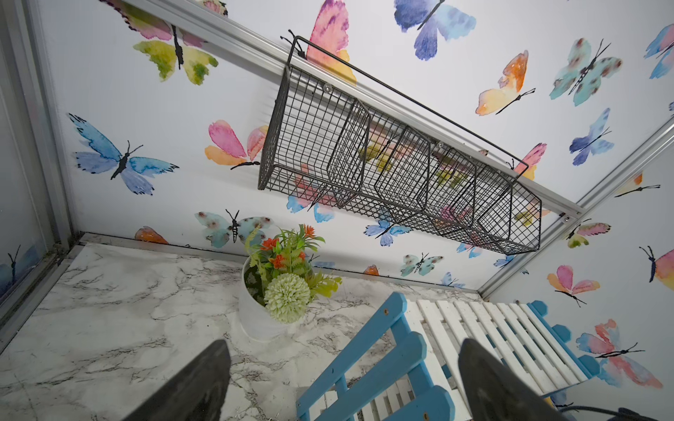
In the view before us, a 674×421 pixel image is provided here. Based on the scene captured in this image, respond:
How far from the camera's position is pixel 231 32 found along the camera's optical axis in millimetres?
299

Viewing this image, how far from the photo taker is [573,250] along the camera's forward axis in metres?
0.73

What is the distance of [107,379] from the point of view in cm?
31.0

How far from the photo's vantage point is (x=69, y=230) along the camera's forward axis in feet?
1.37

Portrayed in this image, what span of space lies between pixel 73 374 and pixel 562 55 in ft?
2.95

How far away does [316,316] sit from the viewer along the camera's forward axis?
517mm

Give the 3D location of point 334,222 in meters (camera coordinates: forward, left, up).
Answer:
(0.569, 0.013, -0.019)

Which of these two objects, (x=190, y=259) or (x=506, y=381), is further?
(x=190, y=259)

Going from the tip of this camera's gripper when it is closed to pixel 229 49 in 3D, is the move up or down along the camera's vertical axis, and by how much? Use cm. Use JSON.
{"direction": "up", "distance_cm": 25.1}

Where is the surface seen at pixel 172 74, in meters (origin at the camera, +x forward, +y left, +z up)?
(0.336, 0.239, 0.186)

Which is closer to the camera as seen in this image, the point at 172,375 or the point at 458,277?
the point at 172,375

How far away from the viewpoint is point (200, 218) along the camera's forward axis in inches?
19.05

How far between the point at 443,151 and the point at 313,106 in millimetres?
281

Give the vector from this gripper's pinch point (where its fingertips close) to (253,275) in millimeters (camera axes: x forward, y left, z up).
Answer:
(288, 141, -43)

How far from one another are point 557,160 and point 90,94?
37.05 inches

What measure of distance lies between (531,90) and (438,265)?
1.627 feet

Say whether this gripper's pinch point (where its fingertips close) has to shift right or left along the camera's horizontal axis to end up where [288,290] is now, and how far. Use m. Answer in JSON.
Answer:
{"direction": "left", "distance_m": 0.073}

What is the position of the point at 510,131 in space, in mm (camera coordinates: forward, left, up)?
(517, -373, 170)

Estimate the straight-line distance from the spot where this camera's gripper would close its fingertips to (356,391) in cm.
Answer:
20.7

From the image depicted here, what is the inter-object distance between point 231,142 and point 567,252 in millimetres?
991

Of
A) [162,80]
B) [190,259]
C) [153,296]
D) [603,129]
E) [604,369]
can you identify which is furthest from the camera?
[604,369]

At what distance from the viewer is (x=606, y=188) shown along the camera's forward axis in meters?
0.68

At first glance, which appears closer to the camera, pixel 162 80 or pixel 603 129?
pixel 162 80

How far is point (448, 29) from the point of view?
0.38m

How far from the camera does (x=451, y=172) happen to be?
542 millimetres

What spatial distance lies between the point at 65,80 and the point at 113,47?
0.08 metres

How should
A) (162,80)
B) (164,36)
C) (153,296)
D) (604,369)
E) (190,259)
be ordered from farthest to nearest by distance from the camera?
(604,369) > (190,259) > (153,296) > (162,80) > (164,36)
